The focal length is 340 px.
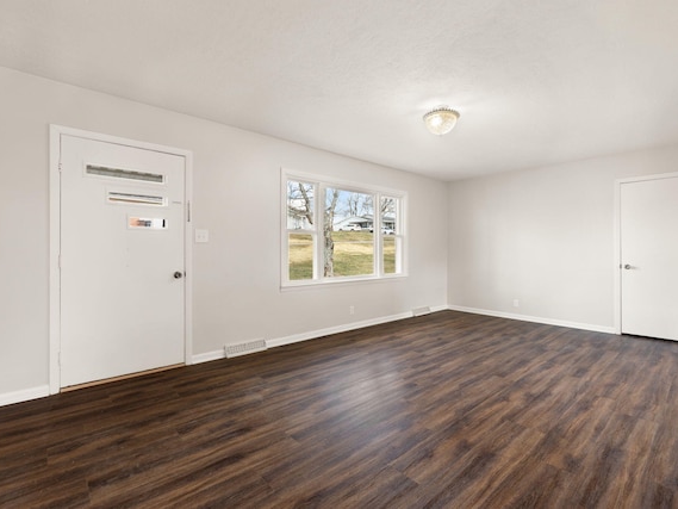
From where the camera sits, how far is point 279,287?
13.9ft

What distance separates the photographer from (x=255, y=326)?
4037 millimetres

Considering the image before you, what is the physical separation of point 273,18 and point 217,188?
2.04 m

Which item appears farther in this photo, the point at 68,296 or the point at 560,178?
the point at 560,178

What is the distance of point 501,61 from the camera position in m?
2.41

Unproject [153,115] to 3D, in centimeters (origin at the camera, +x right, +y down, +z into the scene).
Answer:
(-179, -135, 333)

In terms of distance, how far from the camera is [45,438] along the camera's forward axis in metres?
2.19

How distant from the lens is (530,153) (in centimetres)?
467

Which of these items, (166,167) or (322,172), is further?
(322,172)

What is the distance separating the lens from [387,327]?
17.0 ft

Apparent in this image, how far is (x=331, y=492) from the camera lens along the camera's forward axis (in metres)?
1.67

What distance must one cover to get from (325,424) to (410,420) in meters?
0.59

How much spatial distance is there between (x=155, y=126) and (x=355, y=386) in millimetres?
3093

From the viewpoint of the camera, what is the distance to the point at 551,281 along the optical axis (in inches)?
208

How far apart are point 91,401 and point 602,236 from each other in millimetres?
6265

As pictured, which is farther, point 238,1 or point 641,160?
point 641,160

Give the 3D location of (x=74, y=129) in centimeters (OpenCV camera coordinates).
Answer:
(-224, -106, 294)

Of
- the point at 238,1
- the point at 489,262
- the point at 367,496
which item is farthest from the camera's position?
the point at 489,262

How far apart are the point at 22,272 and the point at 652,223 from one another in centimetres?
685

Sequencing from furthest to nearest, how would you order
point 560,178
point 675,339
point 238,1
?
point 560,178 → point 675,339 → point 238,1

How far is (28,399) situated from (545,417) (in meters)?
3.93

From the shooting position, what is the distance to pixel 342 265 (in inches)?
198

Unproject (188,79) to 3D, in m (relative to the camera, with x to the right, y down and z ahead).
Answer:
(-1.22, -1.43, 2.80)
